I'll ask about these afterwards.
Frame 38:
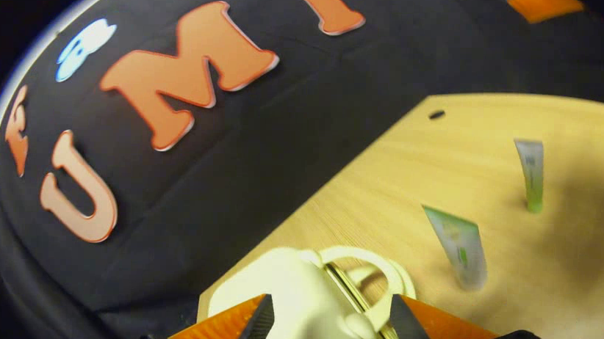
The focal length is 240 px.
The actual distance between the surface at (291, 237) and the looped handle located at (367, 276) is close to 31 cm.
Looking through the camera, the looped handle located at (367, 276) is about 31 cm away.
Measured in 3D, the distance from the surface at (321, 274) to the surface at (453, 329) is 19 cm.
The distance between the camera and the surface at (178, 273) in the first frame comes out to 57 cm.
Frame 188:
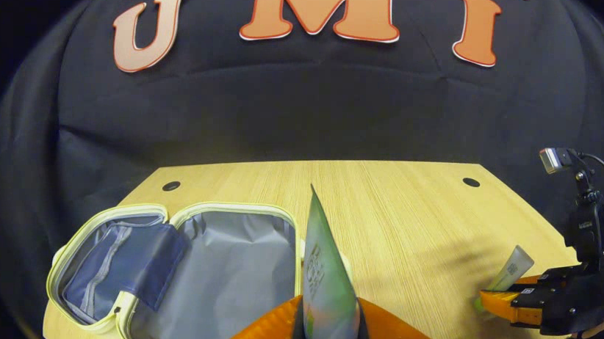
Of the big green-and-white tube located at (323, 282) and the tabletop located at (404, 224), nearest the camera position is the big green-and-white tube.
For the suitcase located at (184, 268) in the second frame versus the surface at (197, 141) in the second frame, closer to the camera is the suitcase located at (184, 268) in the second frame.
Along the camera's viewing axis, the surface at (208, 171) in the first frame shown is 54 cm out.
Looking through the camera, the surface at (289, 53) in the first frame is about 51 cm away.
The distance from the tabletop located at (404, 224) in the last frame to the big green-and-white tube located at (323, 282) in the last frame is 38 cm.
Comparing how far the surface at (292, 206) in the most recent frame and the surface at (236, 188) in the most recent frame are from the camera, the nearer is the surface at (292, 206) in the most recent frame.
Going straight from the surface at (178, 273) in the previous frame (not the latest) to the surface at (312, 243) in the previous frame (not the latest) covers 43 cm.
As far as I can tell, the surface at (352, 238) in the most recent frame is 39 cm from the camera.
